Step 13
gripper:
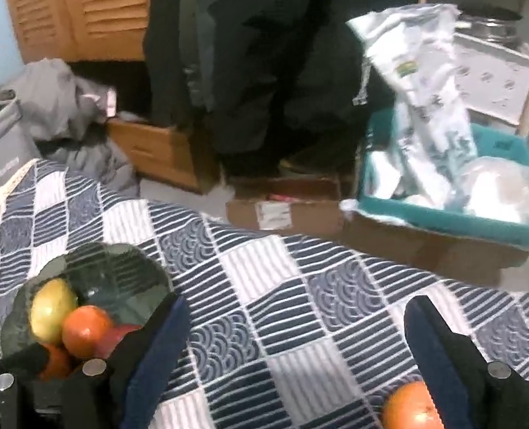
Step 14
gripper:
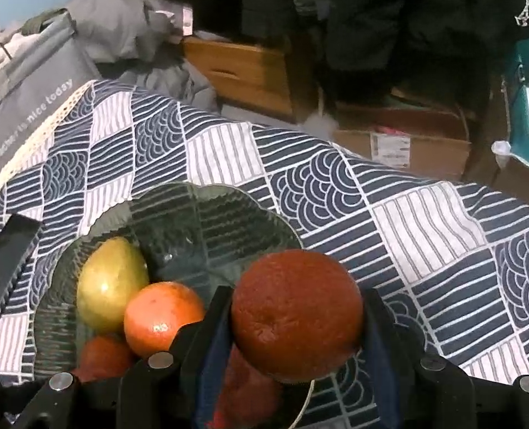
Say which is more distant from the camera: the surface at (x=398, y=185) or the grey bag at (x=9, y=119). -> The grey bag at (x=9, y=119)
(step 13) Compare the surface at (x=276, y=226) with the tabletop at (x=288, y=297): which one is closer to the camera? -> The tabletop at (x=288, y=297)
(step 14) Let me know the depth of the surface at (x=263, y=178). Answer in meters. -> 0.318 metres
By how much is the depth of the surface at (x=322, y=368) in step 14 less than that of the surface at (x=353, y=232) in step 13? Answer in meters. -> 0.482 metres
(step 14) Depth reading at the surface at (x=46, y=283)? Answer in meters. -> 0.314 metres
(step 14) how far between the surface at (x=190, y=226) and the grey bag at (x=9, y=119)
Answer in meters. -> 0.392 metres
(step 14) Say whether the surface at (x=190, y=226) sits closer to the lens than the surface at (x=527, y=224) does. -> No
